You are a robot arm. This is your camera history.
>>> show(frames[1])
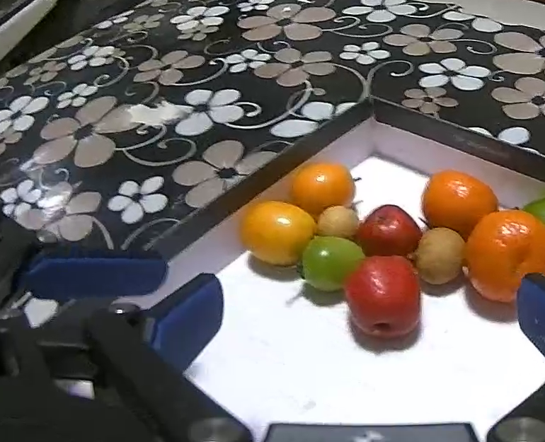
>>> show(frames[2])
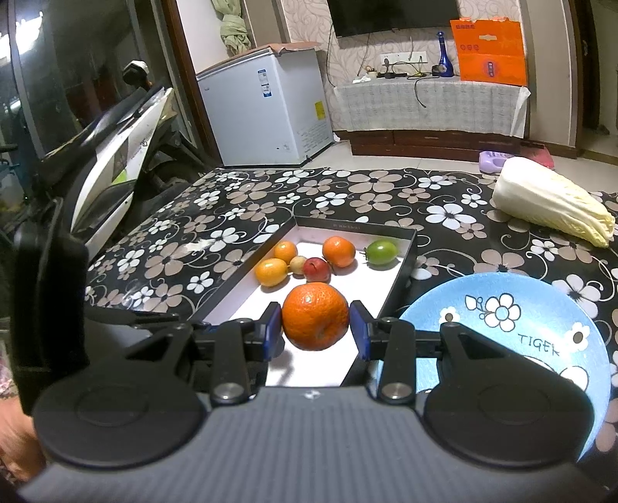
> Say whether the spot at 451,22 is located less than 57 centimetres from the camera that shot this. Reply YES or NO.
NO
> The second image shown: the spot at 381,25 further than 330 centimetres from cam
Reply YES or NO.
NO
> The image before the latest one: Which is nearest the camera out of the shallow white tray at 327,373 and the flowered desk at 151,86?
the shallow white tray
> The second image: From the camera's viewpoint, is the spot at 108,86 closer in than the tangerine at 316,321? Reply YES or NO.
NO
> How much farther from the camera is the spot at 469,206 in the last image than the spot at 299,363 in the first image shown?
16.7 centimetres
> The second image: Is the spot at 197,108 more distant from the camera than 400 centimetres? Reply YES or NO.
NO
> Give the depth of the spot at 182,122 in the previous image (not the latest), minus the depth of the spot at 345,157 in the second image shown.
-156.8 centimetres
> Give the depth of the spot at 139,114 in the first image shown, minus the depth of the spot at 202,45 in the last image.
-145.9 centimetres
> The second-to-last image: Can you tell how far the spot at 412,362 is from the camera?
21.9 centimetres
